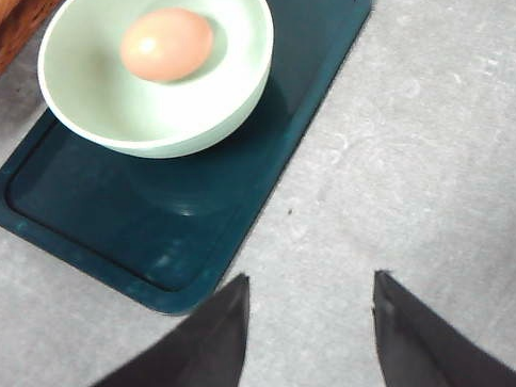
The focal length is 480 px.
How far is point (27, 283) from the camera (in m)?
0.29
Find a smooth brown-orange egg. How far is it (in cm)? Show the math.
Position in the image: (167, 44)
Edges: (121, 44), (212, 44)
Size in the image = 212 - 121 = 91 px
Real size: about 5.8 cm
Depth = focal length * real size / size in the image = 480 * 5.8 / 91 = 30.6 cm
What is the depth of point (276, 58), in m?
0.34
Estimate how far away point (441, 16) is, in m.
0.35
